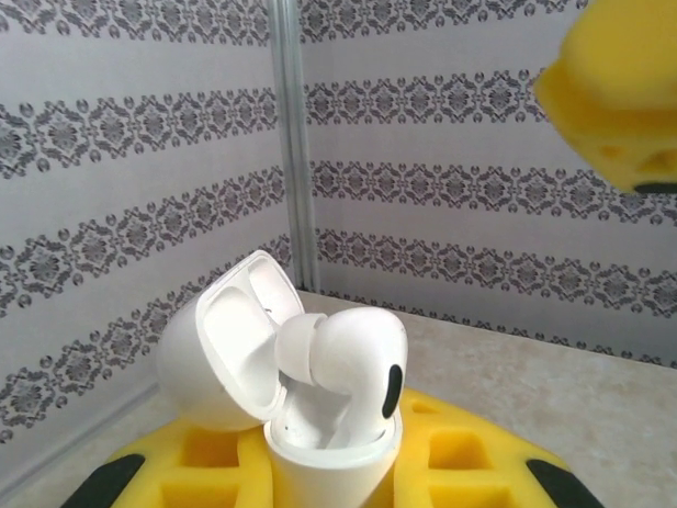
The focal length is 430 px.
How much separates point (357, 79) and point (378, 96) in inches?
1.80

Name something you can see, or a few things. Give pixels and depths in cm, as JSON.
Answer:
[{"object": "open charging case", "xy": [326, 466], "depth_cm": 5.7}]

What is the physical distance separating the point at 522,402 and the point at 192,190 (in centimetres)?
52.5

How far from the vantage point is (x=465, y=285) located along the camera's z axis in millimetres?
737

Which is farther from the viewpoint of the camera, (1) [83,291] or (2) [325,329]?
(1) [83,291]

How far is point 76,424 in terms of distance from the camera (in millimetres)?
516

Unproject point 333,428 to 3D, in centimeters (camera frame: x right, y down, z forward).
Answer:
(-0.1, 2.8, 6.8)

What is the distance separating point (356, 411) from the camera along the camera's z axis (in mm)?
65

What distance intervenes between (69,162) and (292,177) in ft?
1.32

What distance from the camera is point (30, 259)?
1.480 feet

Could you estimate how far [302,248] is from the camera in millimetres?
864

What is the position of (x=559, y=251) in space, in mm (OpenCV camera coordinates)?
(327, -3, 643)

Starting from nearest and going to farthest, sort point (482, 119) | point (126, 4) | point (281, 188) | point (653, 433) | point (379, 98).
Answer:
point (653, 433) → point (126, 4) → point (482, 119) → point (379, 98) → point (281, 188)

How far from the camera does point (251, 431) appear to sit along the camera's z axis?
0.07 meters

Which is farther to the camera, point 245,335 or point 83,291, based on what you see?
point 83,291

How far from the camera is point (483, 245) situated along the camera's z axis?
2.290ft

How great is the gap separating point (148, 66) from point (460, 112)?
437 mm

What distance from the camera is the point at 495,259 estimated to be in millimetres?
696
